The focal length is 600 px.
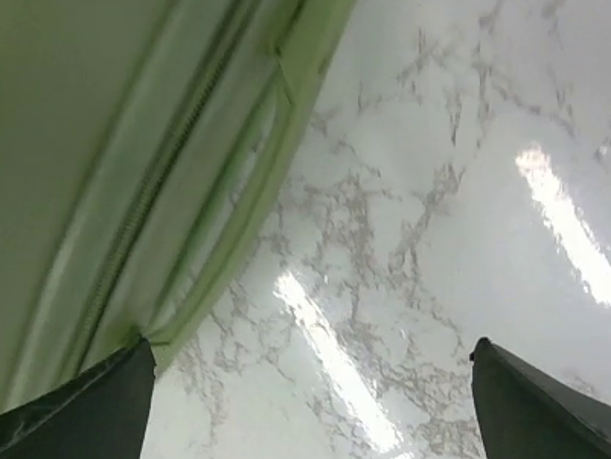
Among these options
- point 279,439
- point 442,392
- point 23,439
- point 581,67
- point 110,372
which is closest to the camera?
point 23,439

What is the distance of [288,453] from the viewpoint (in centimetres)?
32.3

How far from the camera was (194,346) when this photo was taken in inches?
12.98

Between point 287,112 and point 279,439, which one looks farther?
point 279,439

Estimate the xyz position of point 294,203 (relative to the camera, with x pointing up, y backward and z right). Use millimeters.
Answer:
(13, -304, -5)

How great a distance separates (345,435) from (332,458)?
16mm

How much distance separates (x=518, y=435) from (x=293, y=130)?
0.21m

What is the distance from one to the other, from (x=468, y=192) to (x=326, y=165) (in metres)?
0.07

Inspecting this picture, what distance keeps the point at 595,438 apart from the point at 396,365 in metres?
0.22

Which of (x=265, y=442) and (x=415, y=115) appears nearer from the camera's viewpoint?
(x=415, y=115)

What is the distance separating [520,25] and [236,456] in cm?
26.5

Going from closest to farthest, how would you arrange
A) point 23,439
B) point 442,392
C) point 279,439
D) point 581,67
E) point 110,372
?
1. point 23,439
2. point 110,372
3. point 581,67
4. point 442,392
5. point 279,439

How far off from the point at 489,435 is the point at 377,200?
6.89 inches

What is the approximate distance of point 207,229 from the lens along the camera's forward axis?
1.006 feet

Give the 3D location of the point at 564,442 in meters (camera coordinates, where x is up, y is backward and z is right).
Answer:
(-0.033, -0.089, 0.040)

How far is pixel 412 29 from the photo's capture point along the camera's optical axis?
0.917 feet

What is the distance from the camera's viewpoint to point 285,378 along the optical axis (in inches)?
12.52

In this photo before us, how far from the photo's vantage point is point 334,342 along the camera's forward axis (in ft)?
1.01

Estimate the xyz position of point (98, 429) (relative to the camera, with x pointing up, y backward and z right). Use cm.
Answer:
(-3.8, -11.0, -3.9)

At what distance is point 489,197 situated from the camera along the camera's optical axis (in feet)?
0.92

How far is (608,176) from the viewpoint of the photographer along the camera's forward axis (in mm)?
266

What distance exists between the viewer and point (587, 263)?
0.27 metres

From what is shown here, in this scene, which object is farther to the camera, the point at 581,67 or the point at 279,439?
the point at 279,439
